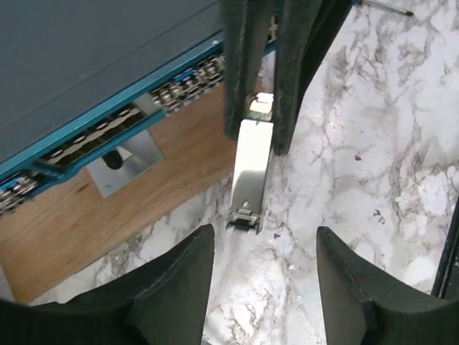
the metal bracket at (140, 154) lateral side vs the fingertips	Left
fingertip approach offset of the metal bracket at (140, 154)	26.4 centimeters
